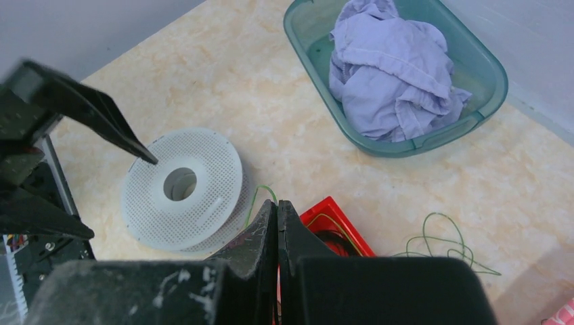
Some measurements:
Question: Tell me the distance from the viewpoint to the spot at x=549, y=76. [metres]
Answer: 0.441

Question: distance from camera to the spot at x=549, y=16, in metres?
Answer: 0.397

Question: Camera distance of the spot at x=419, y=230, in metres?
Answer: 0.425

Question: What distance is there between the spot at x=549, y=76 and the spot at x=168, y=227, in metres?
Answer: 0.614

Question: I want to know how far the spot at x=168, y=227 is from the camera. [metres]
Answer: 0.420

